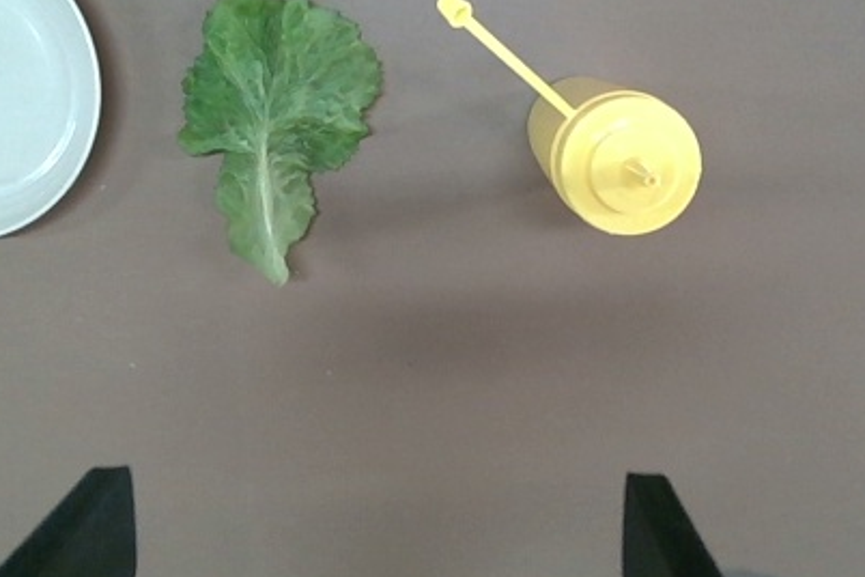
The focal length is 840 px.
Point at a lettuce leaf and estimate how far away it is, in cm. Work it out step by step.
Position in the image: (280, 85)
Edges: (216, 201), (323, 9)
Size in pixels = √((323 − 216)² + (201 − 9)²) = 220 px
Physical size ≈ 13.6 cm
Depth = focal length × physical size ÷ size in pixels = 840 × 13.6 ÷ 220 = 51.9 cm
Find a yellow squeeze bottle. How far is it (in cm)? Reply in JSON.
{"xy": [616, 149], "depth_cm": 35.2}
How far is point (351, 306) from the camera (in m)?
0.545
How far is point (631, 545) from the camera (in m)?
0.143
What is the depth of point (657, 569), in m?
0.125
